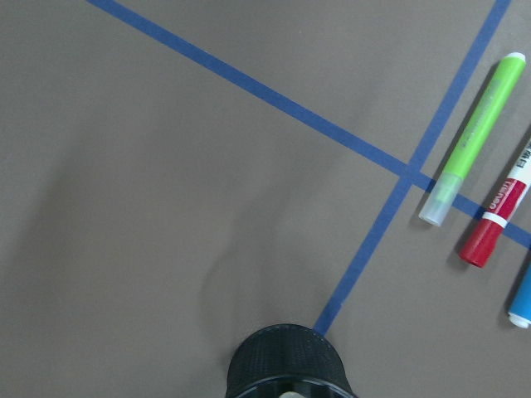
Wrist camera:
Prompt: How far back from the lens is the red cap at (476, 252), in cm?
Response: 25.9 cm

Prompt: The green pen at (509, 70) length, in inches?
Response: 5.3 in

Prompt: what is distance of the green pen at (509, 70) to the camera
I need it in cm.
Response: 26.5 cm

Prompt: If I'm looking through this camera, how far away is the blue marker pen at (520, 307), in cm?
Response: 25.9 cm

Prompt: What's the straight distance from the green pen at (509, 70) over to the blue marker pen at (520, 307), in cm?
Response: 16.3 cm

